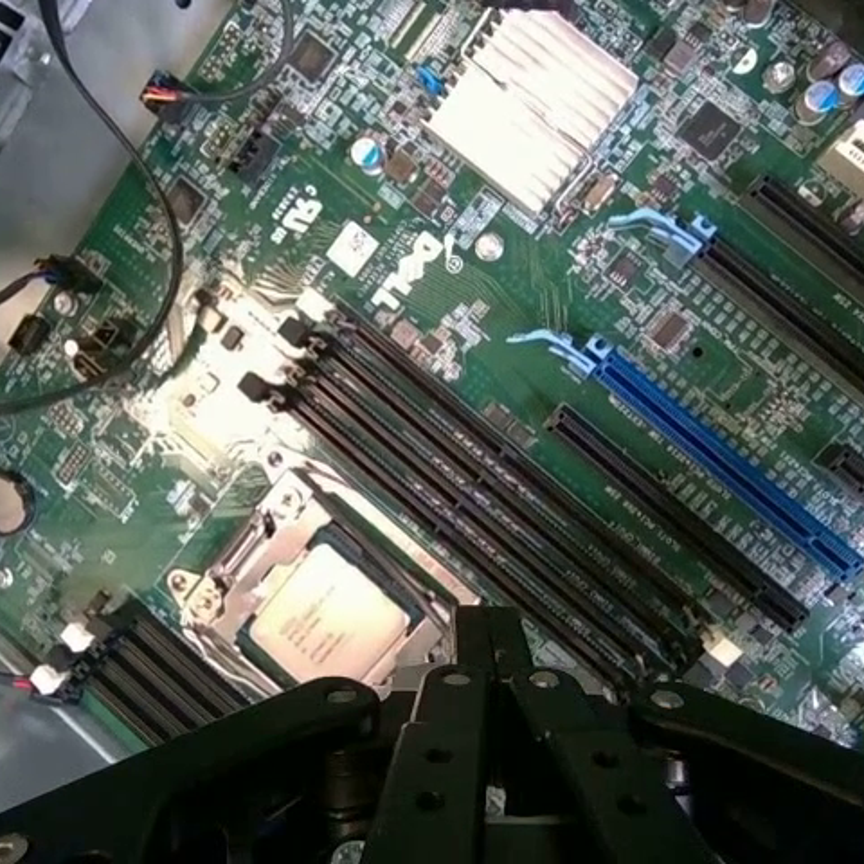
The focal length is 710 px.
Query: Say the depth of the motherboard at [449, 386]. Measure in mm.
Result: 214 millimeters.
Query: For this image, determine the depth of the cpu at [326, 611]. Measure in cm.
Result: 22 centimeters.
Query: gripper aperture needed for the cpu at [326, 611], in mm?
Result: 37 millimeters.
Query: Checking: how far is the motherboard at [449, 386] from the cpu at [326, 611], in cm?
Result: 8 centimeters.
